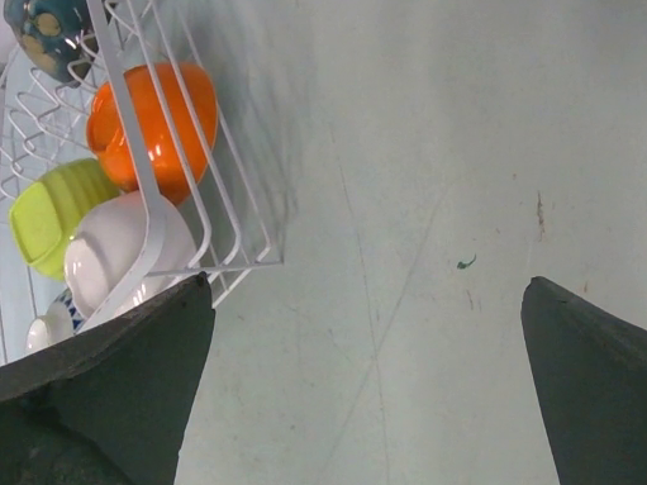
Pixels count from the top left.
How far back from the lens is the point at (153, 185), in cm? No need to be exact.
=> Somewhere near 30 centimeters.
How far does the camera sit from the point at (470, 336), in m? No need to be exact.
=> Somewhere near 0.28 meters.
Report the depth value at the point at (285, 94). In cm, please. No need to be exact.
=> I'd estimate 40 centimeters.
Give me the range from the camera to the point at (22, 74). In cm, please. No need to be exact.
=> It's roughly 81 centimeters from the lens.
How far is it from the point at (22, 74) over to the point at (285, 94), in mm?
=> Roughly 587 millimeters in a straight line.
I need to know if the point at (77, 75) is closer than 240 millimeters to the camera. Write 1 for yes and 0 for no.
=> 0
